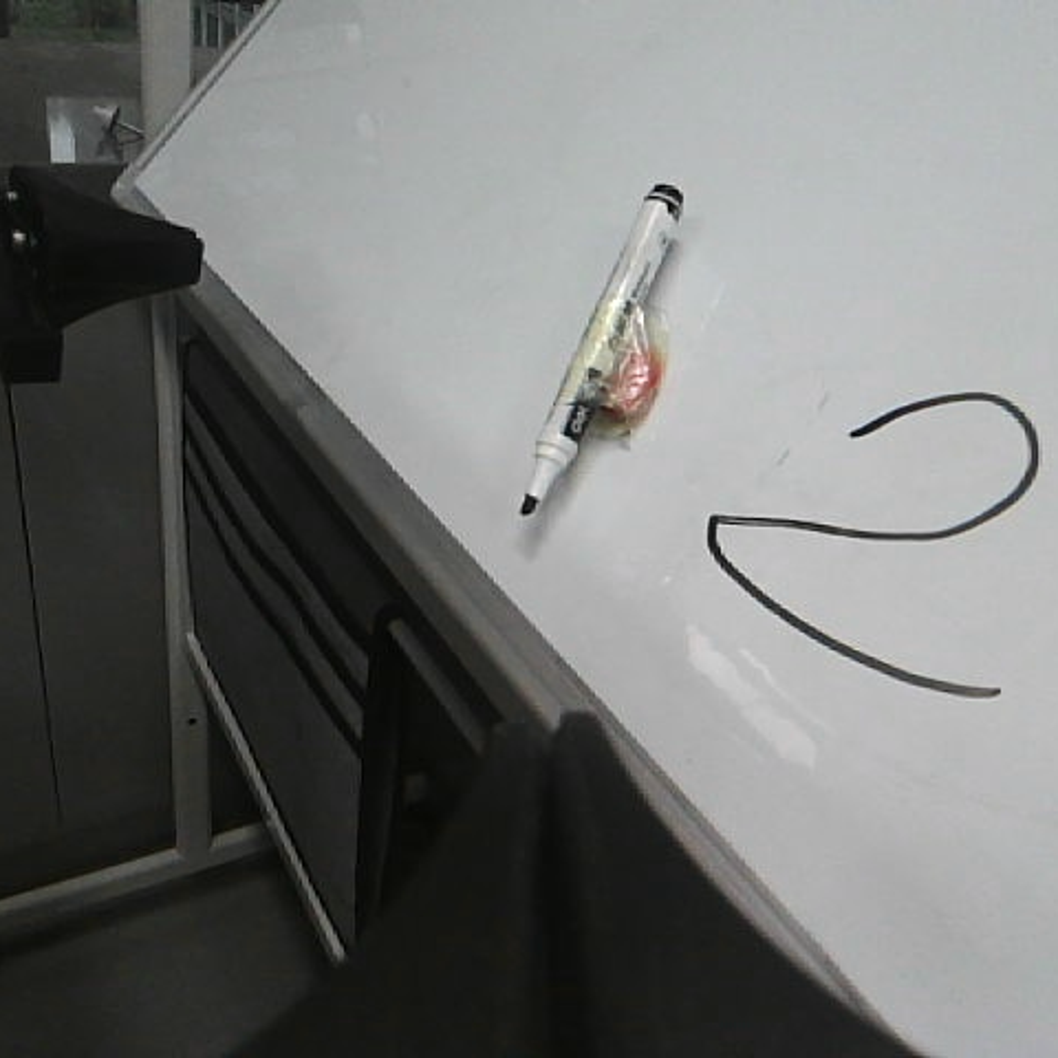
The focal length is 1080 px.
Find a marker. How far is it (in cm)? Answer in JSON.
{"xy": [598, 353], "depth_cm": 39.1}
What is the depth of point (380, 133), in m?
0.62
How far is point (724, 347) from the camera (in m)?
0.39
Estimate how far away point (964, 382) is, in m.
0.32
